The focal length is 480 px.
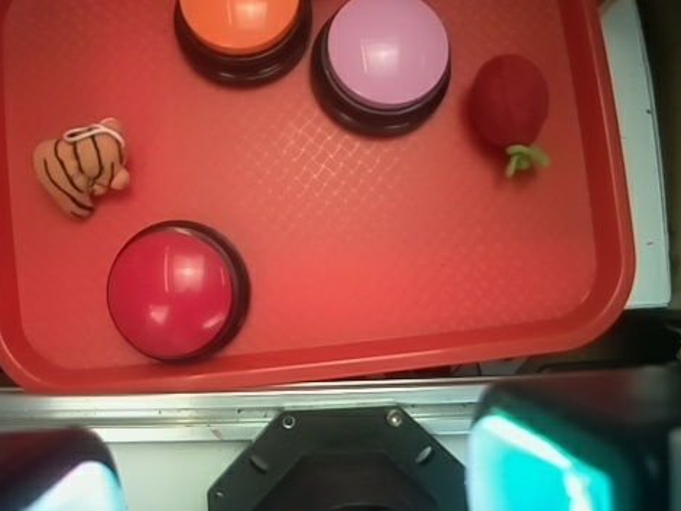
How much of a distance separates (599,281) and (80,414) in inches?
13.69

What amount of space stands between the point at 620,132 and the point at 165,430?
0.365m

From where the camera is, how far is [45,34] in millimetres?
294

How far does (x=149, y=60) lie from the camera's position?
30.1 cm

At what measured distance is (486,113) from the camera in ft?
0.994

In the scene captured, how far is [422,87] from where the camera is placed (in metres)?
0.286

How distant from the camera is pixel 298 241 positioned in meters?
0.302

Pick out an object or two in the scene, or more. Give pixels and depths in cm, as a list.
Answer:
- tiger (80, 170): 26.7 cm

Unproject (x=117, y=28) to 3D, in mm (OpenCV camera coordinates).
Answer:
(-143, -148, 300)

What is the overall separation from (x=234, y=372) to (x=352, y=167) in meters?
0.148

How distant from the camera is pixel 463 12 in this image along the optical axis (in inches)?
12.82

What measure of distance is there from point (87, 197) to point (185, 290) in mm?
89

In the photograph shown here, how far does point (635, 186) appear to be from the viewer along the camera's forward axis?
0.341 metres

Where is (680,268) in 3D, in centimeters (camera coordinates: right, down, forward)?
(24.0, 0.8, 33.9)

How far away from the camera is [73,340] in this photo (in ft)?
0.929
